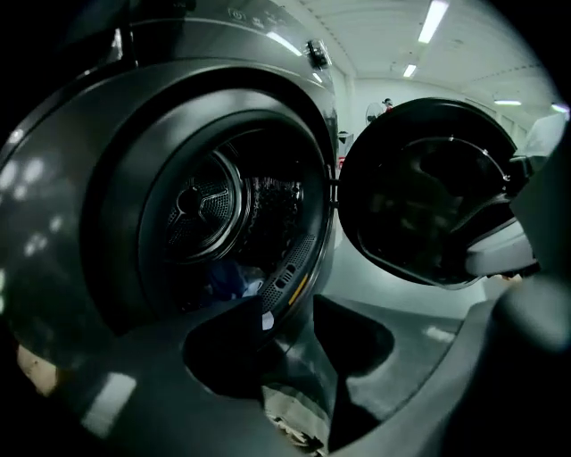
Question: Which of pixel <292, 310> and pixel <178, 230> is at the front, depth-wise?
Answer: pixel <292, 310>

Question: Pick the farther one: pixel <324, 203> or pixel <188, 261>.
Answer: pixel <188, 261>

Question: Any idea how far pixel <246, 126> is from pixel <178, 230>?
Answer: 54.9 cm

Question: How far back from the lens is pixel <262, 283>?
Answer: 33.2 cm

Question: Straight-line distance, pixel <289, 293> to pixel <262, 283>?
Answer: 7.5 cm

